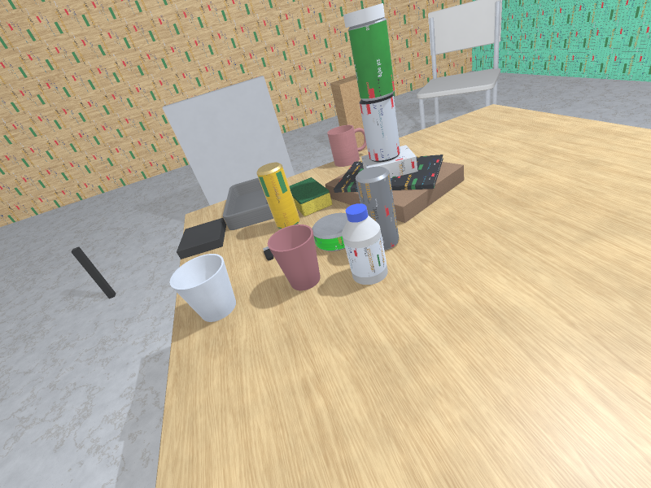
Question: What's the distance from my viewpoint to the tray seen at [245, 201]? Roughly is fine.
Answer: roughly 89 cm

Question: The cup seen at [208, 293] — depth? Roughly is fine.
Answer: roughly 49 cm

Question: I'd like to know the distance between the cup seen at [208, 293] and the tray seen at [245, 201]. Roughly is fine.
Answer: roughly 45 cm

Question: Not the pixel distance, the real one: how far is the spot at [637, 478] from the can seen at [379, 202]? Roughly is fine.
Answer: roughly 39 cm

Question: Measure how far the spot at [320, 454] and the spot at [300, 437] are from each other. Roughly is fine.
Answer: roughly 3 cm

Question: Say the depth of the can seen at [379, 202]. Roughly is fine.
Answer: roughly 52 cm

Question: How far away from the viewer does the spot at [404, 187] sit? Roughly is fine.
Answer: roughly 65 cm

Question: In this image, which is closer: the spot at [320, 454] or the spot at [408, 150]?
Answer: the spot at [320, 454]

